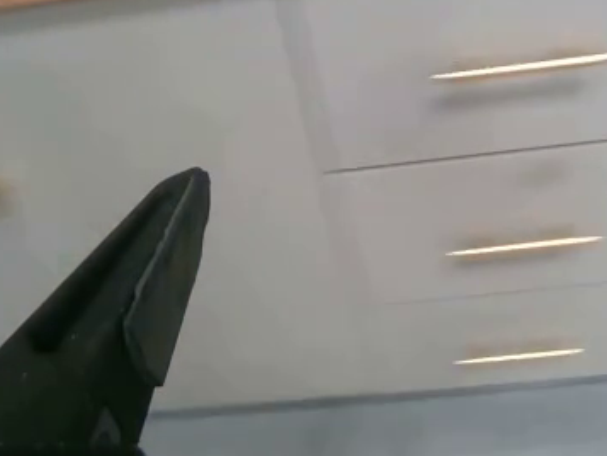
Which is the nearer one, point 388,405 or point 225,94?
point 225,94

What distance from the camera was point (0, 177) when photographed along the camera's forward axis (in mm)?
630

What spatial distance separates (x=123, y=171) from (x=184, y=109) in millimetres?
108

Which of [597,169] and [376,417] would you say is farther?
[376,417]

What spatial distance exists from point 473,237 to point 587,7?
0.941ft

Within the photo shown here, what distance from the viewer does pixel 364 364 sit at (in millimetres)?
827

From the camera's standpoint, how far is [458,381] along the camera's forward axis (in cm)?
85.6

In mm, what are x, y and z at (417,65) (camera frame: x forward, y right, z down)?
(498, 105, -150)

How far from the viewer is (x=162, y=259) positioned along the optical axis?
111mm

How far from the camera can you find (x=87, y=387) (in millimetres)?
87

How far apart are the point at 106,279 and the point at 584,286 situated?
720 mm

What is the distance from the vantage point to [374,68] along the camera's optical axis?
1.649 ft

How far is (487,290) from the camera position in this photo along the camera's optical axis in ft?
2.32

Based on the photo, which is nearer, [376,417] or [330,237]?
[330,237]

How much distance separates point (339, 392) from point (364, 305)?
22.0 centimetres

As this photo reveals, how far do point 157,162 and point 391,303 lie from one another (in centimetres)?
34.3

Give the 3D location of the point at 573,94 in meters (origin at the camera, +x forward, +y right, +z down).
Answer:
(0.506, 0.263, -0.130)

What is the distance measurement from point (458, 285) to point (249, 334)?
0.963 ft

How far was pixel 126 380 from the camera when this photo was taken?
0.10 metres

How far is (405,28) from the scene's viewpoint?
47.3cm

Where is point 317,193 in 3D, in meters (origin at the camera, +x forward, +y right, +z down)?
(0.608, 0.017, -0.038)
